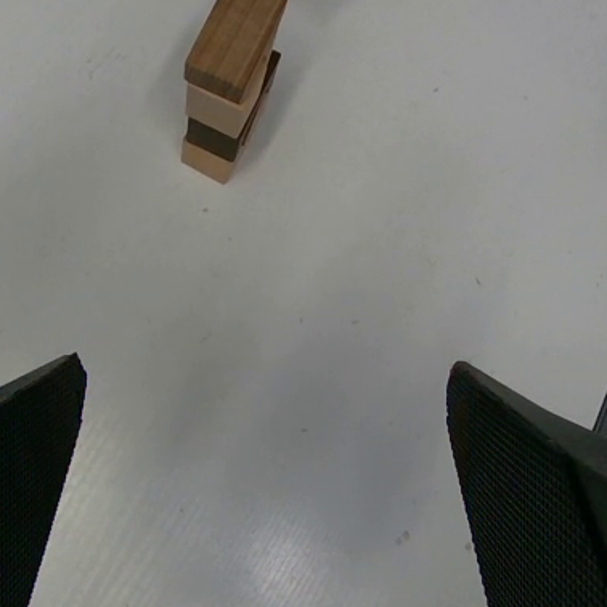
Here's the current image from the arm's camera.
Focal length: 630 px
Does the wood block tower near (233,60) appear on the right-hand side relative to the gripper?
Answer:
No
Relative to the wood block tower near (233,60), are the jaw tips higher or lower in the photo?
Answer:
Lower
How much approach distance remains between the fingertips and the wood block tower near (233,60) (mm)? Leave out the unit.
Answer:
186
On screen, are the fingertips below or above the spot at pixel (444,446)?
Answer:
Above
